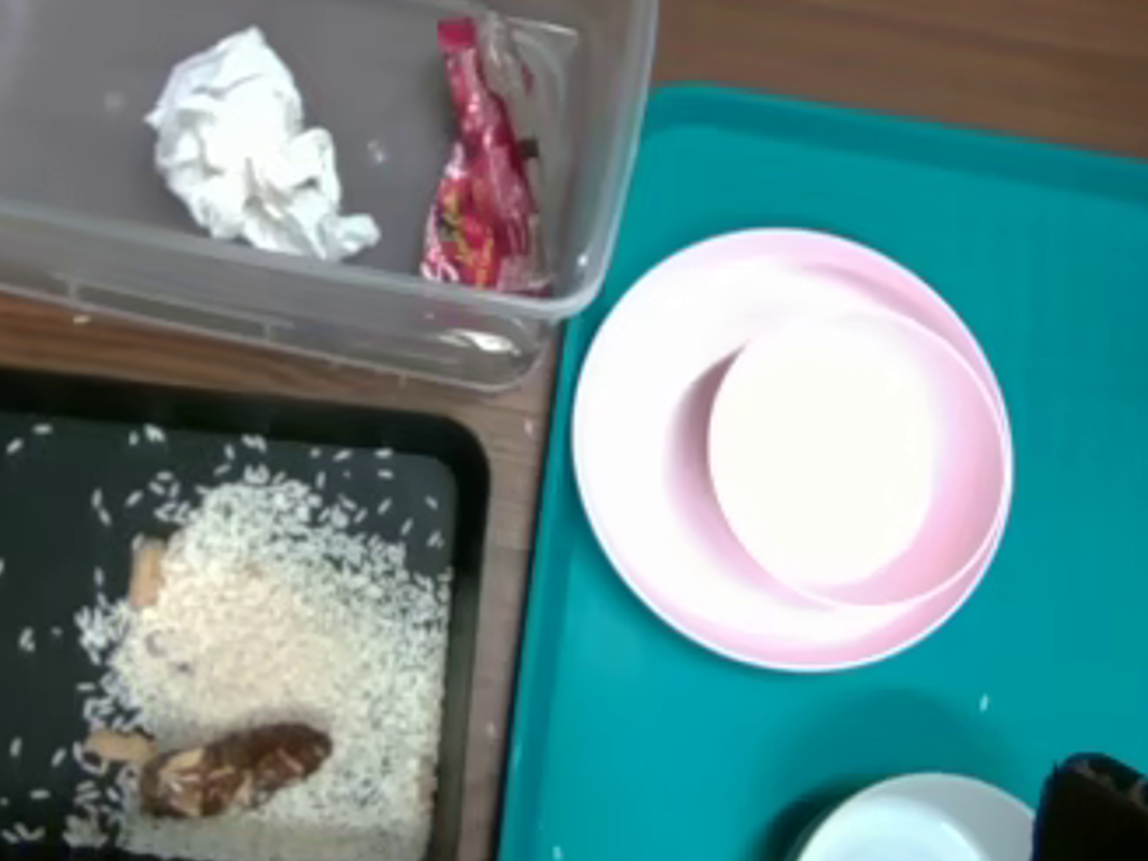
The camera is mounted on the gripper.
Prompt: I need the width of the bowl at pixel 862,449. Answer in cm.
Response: 11.6 centimetres

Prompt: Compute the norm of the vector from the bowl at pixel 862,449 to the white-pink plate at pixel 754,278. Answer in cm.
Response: 8.6 centimetres

